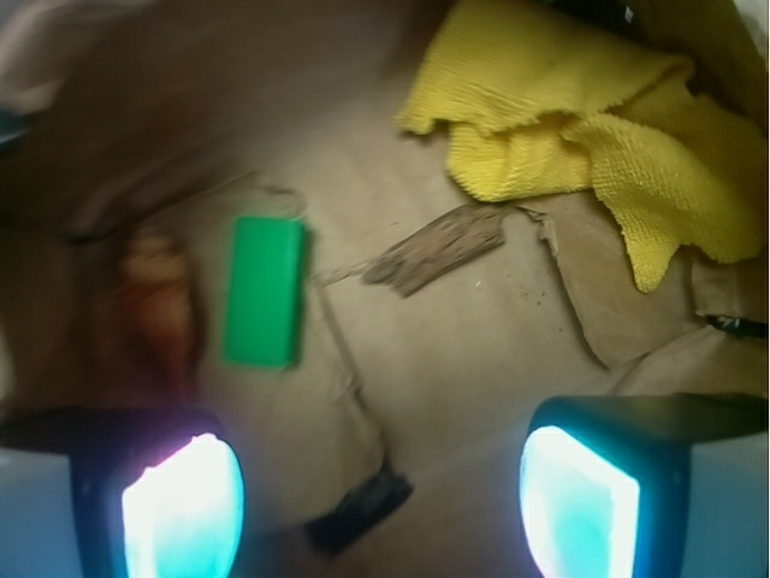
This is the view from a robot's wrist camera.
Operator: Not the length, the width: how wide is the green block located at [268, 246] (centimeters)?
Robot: Approx. 2.9 centimeters.
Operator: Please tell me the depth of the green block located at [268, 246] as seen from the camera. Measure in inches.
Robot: Approx. 6.4 inches.
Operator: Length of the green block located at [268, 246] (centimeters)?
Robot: Approx. 6.0 centimeters.
